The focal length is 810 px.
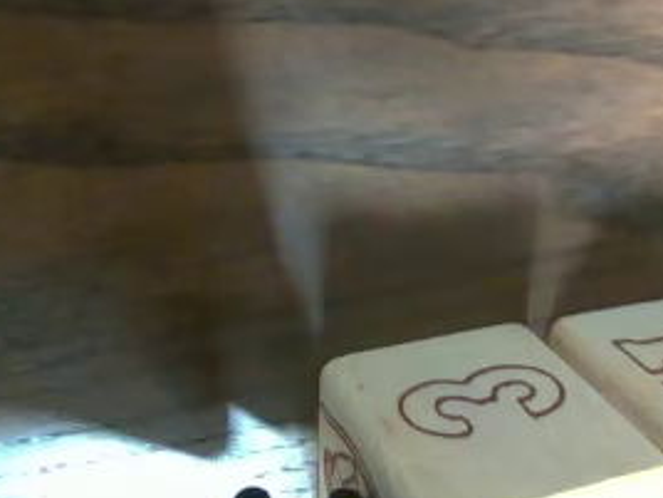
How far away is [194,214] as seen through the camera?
0.285ft

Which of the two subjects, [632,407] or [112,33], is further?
[632,407]

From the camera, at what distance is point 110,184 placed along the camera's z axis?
3.24 inches

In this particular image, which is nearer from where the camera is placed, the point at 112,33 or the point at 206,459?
the point at 112,33

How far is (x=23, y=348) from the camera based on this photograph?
8.6 centimetres

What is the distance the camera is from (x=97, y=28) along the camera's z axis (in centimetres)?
7.5

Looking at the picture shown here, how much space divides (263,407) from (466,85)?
0.046 m

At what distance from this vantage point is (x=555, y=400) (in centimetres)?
9.4

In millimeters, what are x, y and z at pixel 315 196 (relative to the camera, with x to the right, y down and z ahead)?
(-2, -6, 91)

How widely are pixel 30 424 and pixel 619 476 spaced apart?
64 mm

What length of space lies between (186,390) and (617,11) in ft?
0.221

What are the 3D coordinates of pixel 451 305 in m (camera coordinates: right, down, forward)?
(0.015, 0.007, 0.105)

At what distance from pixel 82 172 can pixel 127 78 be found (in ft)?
0.035

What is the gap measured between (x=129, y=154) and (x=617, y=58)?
59 mm

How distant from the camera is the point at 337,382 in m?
0.097

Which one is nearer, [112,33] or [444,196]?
[112,33]

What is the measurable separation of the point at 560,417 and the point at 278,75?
0.160 feet

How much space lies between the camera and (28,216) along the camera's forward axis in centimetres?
8.0

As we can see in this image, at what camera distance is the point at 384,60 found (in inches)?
3.43

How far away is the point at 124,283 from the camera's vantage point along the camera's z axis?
8.7 centimetres

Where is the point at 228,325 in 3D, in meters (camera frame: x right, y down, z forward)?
(-0.012, 0.009, 0.094)
